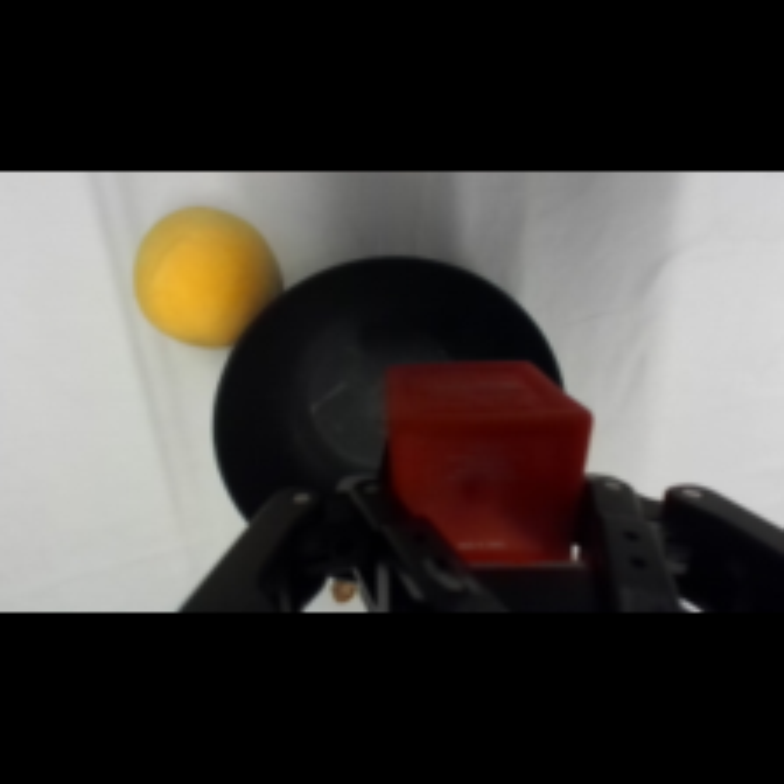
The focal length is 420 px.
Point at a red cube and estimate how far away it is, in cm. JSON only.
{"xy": [481, 460], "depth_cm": 11.7}
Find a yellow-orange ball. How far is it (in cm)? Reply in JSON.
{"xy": [208, 274], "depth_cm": 18.8}
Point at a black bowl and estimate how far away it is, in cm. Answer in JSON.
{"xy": [316, 376], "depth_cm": 25.4}
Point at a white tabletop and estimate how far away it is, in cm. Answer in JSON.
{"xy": [666, 299], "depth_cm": 25.6}
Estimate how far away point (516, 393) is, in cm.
12.8
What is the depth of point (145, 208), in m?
0.227
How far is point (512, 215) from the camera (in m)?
0.237
